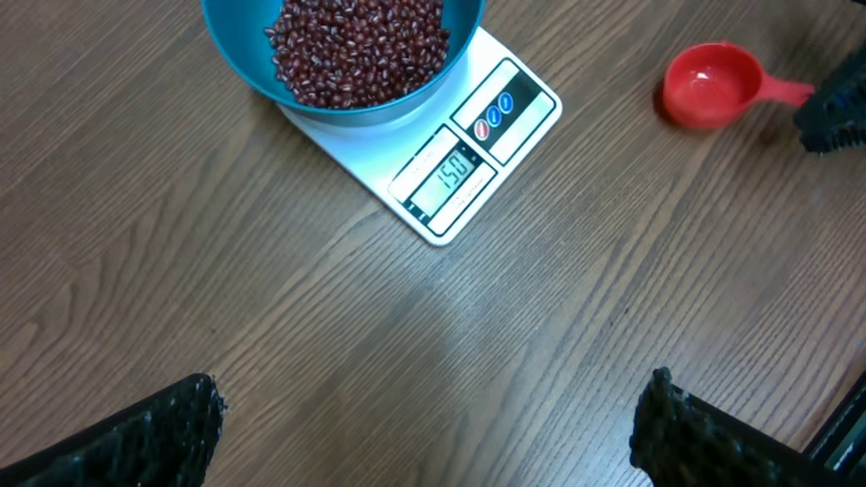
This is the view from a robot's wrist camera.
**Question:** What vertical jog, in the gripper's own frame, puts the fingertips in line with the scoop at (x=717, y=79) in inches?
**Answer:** up by 1.5

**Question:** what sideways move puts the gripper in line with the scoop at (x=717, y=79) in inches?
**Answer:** right by 9.0

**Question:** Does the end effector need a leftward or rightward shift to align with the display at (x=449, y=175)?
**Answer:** right

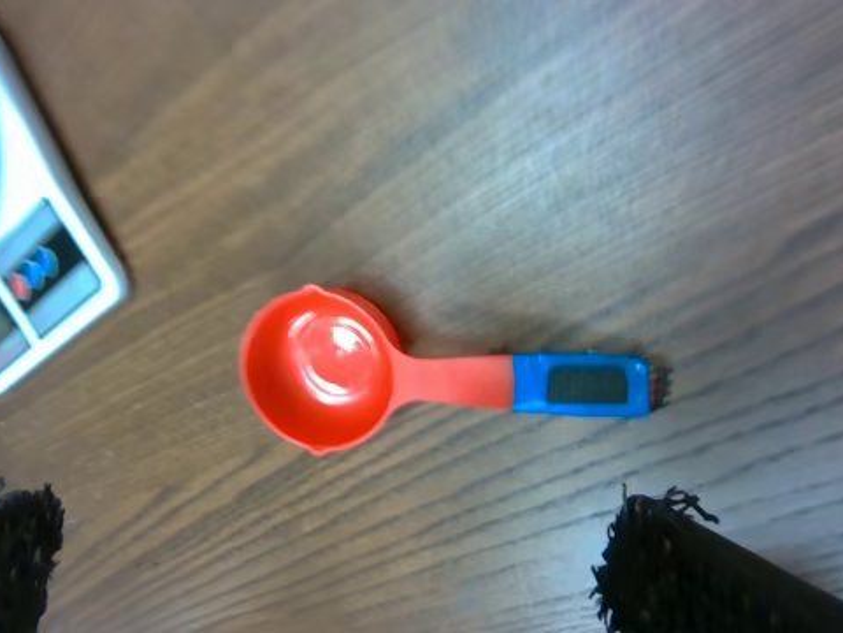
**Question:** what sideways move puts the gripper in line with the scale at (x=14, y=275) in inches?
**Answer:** left by 7.1

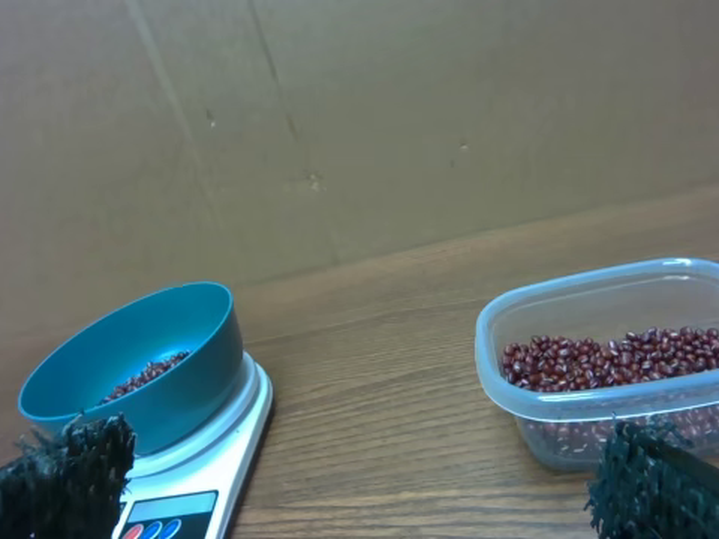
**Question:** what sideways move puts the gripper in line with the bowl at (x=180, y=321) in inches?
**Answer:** left by 7.1

